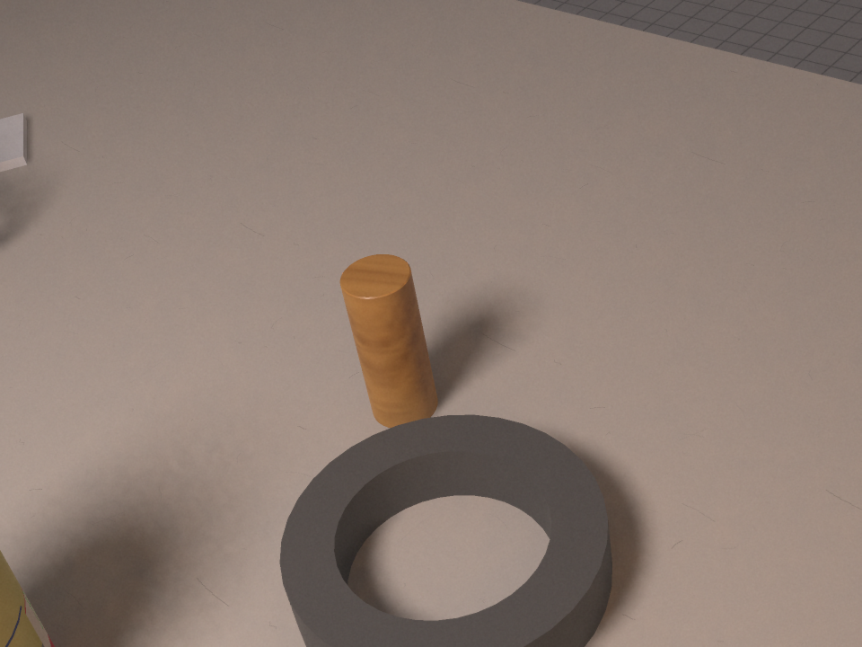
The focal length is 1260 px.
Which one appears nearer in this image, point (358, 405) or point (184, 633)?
point (184, 633)

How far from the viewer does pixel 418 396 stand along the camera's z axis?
1.658 feet

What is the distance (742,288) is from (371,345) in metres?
0.172

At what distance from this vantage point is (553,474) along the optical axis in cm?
44.9

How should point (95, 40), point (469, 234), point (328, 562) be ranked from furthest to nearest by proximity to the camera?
point (95, 40) > point (469, 234) > point (328, 562)

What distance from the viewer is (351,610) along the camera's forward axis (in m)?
0.416

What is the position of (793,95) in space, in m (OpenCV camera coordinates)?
(0.190, -0.119, 0.662)

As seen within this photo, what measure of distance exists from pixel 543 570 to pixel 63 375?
0.265m

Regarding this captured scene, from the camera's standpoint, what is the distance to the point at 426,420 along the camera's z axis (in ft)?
1.576

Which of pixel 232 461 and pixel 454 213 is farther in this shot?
pixel 454 213

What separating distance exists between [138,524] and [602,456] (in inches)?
7.20

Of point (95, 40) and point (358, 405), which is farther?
point (95, 40)

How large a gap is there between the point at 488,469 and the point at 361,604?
0.077 meters

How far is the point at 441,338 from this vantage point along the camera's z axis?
554mm

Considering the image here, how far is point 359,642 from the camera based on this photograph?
0.406 m

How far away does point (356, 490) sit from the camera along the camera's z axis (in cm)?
45.8

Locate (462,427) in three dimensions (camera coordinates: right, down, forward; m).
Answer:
(0.012, 0.039, 0.475)

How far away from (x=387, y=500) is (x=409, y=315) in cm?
7.0

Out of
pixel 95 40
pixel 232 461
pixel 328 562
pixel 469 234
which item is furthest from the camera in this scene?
pixel 95 40

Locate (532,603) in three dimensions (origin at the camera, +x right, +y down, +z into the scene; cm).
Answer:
(3.3, 9.0, 40.7)

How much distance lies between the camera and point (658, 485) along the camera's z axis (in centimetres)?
46.9

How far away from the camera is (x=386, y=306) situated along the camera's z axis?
473 mm
